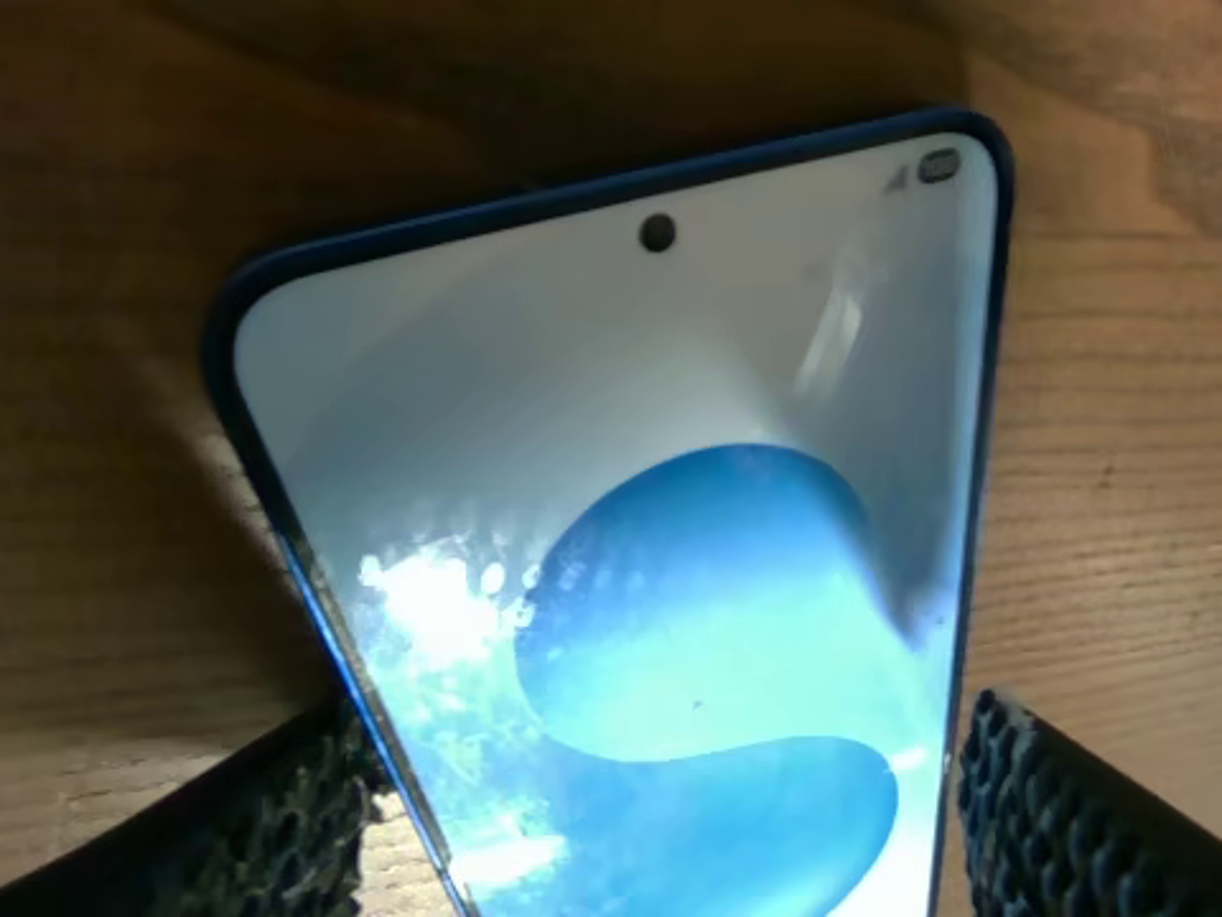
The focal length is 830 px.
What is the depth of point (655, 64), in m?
0.07
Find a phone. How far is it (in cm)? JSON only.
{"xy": [604, 398], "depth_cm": 8.0}
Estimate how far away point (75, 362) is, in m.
0.07
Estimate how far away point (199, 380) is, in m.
0.07
